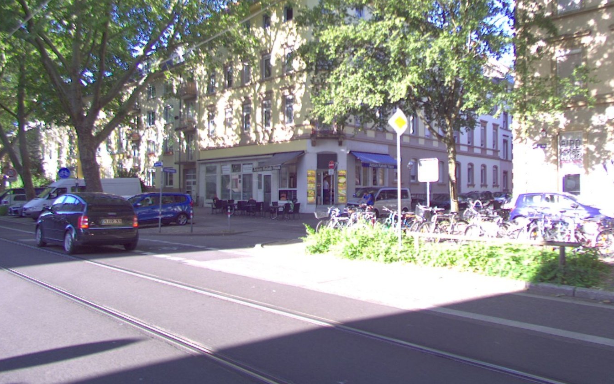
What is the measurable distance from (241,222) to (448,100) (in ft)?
41.7

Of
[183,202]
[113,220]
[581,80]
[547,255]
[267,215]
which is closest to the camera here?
[547,255]

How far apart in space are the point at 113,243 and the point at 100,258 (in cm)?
48

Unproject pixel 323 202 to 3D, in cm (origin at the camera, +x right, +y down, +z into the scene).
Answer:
(111, 66, 3046)

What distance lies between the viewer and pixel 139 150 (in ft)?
155

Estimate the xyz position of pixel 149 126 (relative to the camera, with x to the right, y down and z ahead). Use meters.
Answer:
(-15.40, -6.25, 45.87)

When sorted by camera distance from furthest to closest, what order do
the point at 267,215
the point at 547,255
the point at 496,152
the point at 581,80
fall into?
the point at 496,152 > the point at 267,215 > the point at 581,80 > the point at 547,255

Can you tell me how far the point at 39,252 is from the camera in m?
11.8

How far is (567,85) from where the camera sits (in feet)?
60.8

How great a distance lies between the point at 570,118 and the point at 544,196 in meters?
4.63

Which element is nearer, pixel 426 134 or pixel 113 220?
pixel 113 220

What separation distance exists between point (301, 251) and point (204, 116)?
94.2 ft

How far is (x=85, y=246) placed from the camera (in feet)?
36.1

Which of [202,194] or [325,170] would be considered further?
[202,194]

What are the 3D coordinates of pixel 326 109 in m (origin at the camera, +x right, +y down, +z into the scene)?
(0.80, -3.31, 18.82)

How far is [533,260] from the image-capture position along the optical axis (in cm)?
771

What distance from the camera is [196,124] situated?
130 feet

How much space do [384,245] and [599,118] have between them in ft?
43.2

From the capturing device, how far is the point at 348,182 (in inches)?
1178

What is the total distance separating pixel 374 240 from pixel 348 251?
144 cm

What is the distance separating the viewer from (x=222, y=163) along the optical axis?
36.8m

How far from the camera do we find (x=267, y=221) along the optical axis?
24.9 meters
